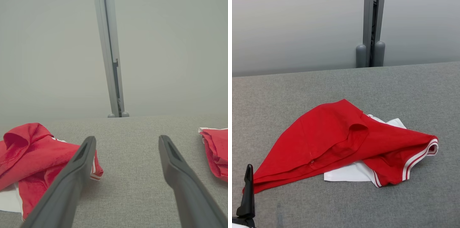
**Question:** In this image, is the garment @ (17, 158) over 380 mm away from the camera?
**Answer:** nope

**Question:** Looking at this photo, what's the depth of the spot at pixel (24, 79)? Report lengths in millimeters. Just the number.
**Answer:** 785

**Question:** Need depth of the spot at pixel (136, 213) from the camera. Report lengths in millimeters. Just the number.
**Answer:** 215

